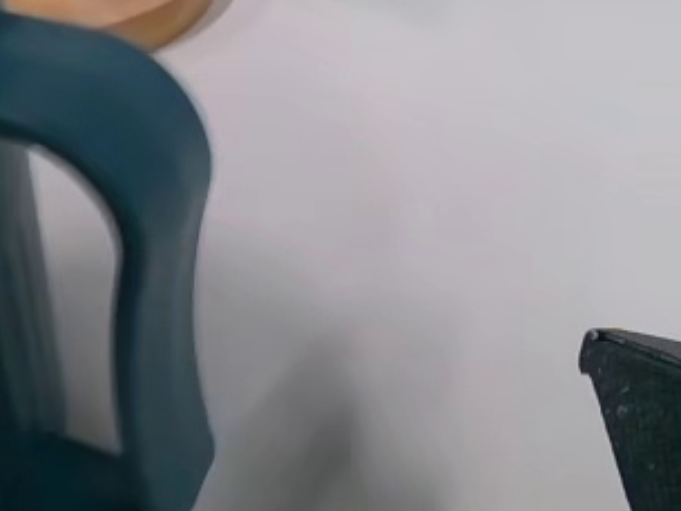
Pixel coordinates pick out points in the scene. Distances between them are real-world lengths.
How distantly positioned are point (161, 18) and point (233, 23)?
1.06 inches

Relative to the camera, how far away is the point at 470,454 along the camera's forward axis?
6.00 inches

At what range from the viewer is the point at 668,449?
8.9cm

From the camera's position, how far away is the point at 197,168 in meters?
0.09

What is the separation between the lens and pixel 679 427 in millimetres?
88

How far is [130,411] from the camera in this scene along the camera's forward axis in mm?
100

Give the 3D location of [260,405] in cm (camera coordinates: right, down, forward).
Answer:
(-1.4, 2.7, 15.6)

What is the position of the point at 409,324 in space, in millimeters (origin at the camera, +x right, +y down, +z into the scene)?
(13, 14, 177)

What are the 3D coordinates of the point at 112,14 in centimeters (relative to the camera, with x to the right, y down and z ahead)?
(-6.8, -7.3, 26.3)

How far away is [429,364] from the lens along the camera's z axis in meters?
0.17

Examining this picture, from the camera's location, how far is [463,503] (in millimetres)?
144

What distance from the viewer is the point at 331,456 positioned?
14.8 centimetres

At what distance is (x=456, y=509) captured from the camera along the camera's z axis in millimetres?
143
